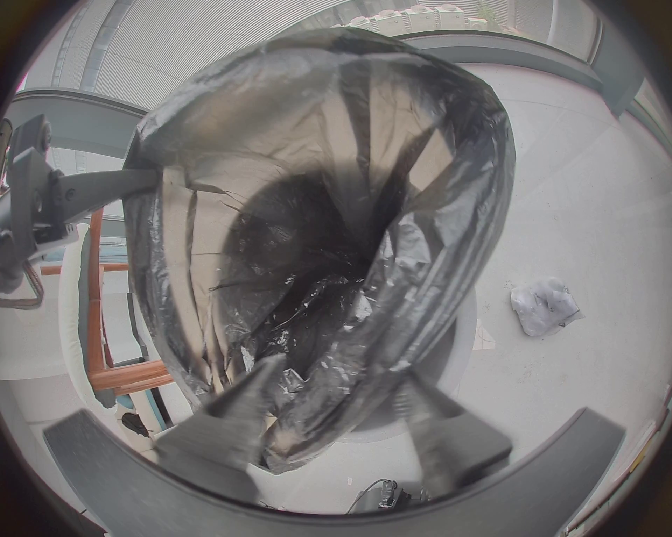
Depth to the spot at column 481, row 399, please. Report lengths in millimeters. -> 260
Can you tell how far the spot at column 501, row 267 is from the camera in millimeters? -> 259
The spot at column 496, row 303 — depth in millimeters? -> 264
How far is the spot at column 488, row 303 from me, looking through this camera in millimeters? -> 269
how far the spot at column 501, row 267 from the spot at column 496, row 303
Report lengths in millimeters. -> 67
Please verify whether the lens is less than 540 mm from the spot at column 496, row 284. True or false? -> True.
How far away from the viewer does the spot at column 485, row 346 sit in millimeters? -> 268
